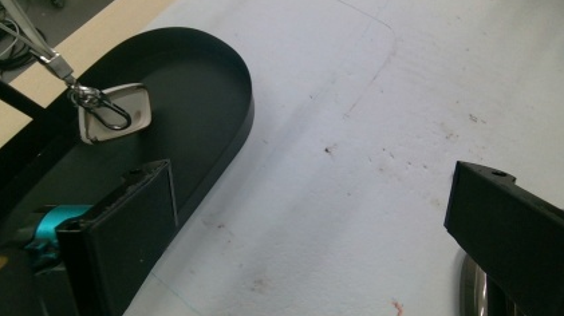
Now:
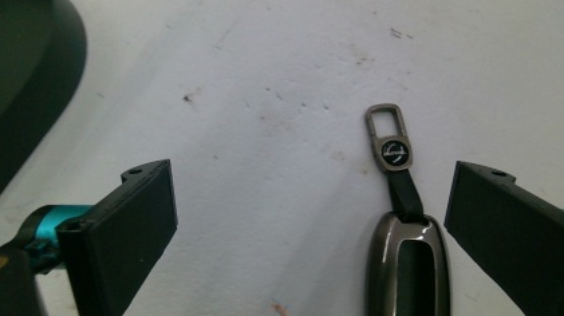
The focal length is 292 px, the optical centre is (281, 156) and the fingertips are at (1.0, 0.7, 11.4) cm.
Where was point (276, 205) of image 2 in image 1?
[393, 232]
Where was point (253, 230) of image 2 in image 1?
[377, 248]
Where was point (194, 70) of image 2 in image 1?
[331, 130]
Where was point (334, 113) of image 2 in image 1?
[431, 171]
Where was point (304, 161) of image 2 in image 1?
[411, 203]
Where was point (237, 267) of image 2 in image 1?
[367, 273]
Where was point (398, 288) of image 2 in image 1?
[486, 295]
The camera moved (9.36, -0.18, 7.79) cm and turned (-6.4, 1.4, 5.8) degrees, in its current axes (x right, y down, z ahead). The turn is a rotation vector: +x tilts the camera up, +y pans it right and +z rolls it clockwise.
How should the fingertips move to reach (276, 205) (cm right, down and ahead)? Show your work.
In image 1: (393, 232)
Lens distortion: small
With the camera's turn undone = (393, 232) rotated by (6.4, -1.4, -5.8) degrees = (388, 187)
Shift in x = 388 - 276 = 112 px
Pixels from centre = 388 - 281 = 107 px
Depth = (focal length * move right - pixels from centre * move ahead) / shift = (292 * 9.36 - 107 * 7.79) / 112 = (2733.12 - 833.53) / 112 = 1899.59 / 112 = 17.0 cm
Right of the camera = (x - centre x) * depth / focal length = (276 - 281) * 17.0 / 292 = -0.3 cm
Down from the camera = (y - centre y) * depth / focal length = (205 - 156) * 17.0 / 292 = 2.9 cm
From the fingertips = (right, down, depth) - fingertips = (-0.3, 2.9, 17.0) - (1.0, 0.7, 11.4) = (-1.3, 2.2, 5.6) cm
Would closing now pinch that exact spot? no
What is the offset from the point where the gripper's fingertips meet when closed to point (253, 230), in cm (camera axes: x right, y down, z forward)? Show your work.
In image 1: (377, 248)
Lens distortion: small
With the camera's turn undone = (377, 248) rotated by (6.4, -1.4, -5.8) degrees = (374, 203)
Shift in x = 374 - 253 = 121 px
Pixels from centre = 374 - 281 = 93 px
Depth = (focal length * move right - pixels from centre * move ahead) / shift = (292 * 9.36 - 93 * 7.79) / 121 = (2733.12 - 724.47) / 121 = 2008.65 / 121 = 16.6 cm
Right of the camera = (x - centre x) * depth / focal length = (253 - 281) * 16.6 / 292 = -1.6 cm
Down from the camera = (y - centre y) * depth / focal length = (230 - 156) * 16.6 / 292 = 4.2 cm
From the fingertips = (right, down, depth) - fingertips = (-1.6, 4.2, 16.6) - (1.0, 0.7, 11.4) = (-2.6, 3.5, 5.2) cm
Would closing now pinch that exact spot? no
